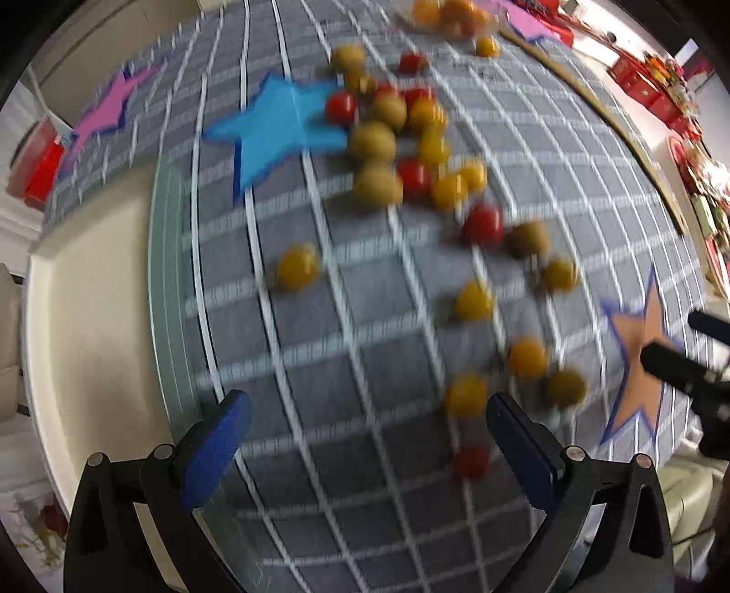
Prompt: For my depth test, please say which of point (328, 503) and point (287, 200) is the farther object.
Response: Point (287, 200).

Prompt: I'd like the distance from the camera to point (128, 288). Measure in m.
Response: Around 0.205m.

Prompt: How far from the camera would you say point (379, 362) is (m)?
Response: It's about 0.204m away.

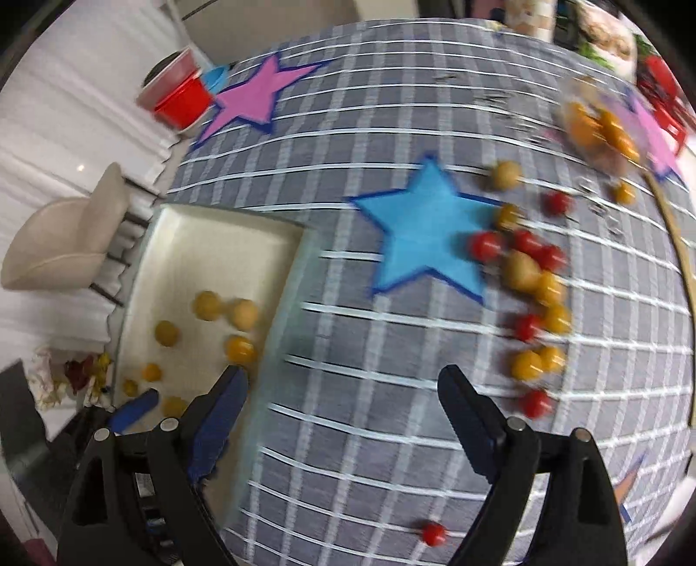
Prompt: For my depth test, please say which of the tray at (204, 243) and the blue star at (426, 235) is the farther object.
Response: The tray.

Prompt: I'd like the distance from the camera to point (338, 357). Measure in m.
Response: Around 0.194m.

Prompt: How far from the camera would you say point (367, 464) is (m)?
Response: It's about 0.173m away.

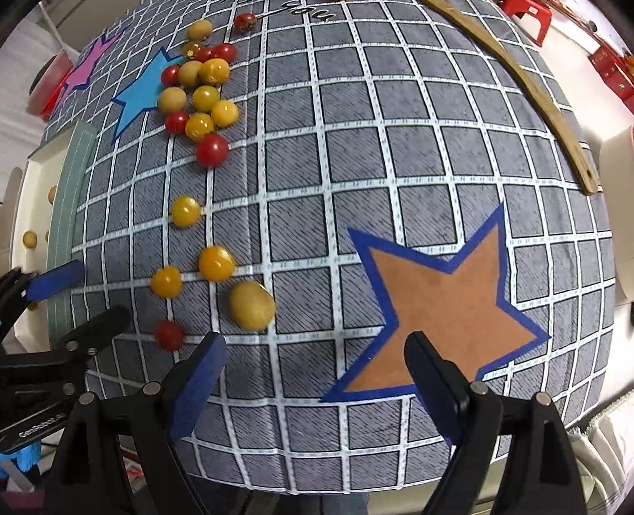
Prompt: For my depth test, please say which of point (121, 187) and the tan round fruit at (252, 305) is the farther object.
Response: Point (121, 187).

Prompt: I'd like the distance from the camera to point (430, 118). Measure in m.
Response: Around 0.146m.

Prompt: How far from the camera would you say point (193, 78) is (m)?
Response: It's about 0.157m away.

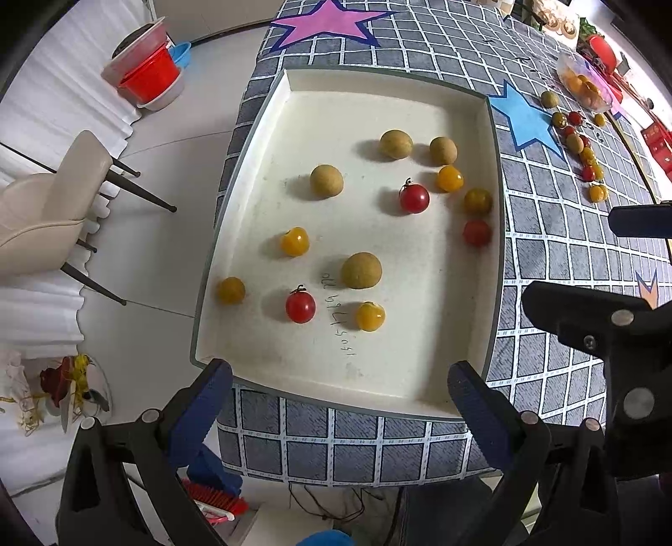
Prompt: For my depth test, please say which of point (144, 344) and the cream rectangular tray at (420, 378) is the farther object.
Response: Point (144, 344).

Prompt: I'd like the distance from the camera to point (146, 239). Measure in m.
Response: Around 0.848m.

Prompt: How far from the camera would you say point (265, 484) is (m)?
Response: It's about 0.727m away.

